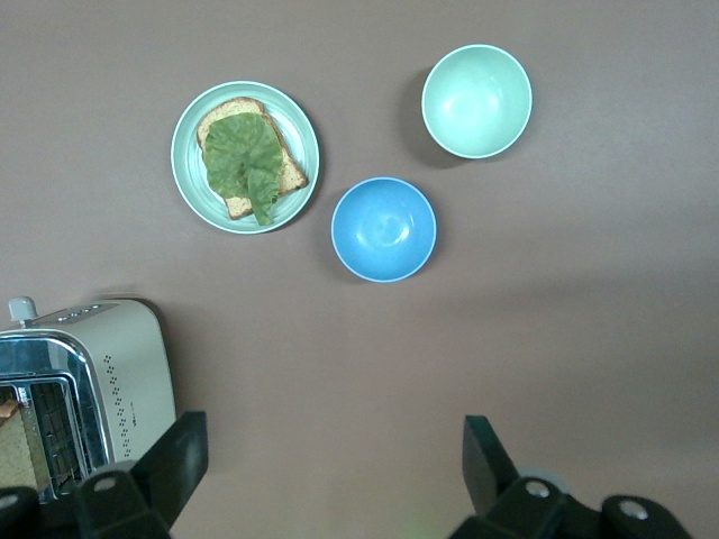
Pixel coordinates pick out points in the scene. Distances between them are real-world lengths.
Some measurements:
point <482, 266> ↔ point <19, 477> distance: 612 millimeters.
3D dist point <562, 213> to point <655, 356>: 256 millimeters.
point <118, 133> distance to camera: 602 millimeters.
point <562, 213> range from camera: 607 millimeters.
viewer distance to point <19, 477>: 474 millimeters.
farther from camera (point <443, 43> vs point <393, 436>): Point <393, 436>.
